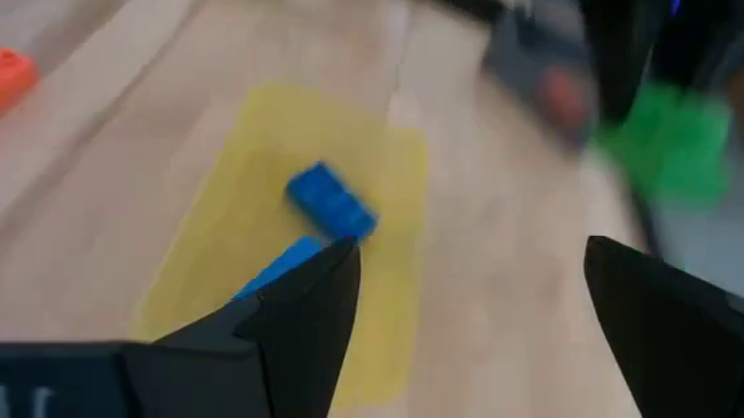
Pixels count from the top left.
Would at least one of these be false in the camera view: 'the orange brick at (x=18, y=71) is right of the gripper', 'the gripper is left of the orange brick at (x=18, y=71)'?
yes
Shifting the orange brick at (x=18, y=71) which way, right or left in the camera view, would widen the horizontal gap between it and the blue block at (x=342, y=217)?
left
